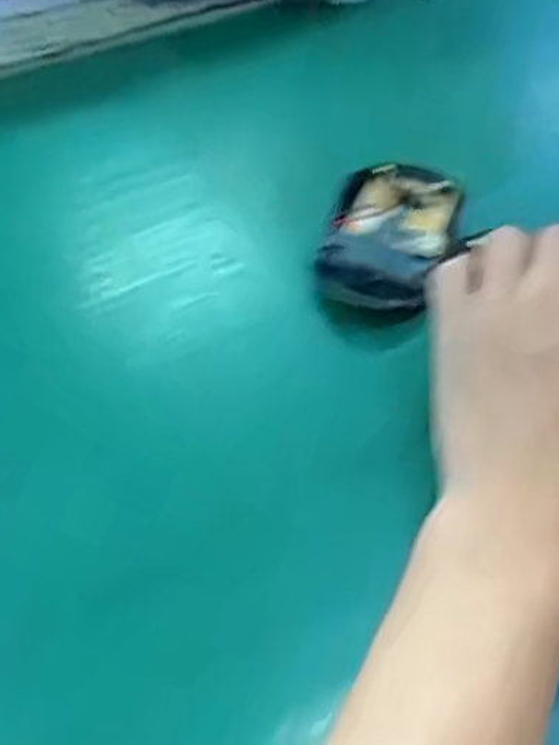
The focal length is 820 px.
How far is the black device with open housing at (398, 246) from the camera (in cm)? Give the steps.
Endpoints: (321, 244), (460, 244)
True size ≈ 6.4 cm
Size in pixels = 460 - 321 = 139 px
Distance from the camera = focal length × true size / size in pixels = 820 × 6.4 / 139 = 37.8 cm
